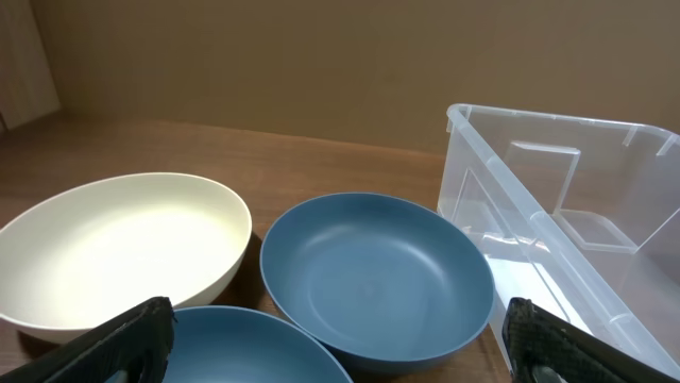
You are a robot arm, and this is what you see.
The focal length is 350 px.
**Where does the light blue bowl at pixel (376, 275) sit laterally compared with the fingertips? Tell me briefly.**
Something like 1.4 inches to the right.

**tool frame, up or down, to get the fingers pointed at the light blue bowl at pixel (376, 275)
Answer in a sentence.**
It's down in the gripper's frame.

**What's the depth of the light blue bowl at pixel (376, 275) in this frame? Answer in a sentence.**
I'd say 13.5 inches.

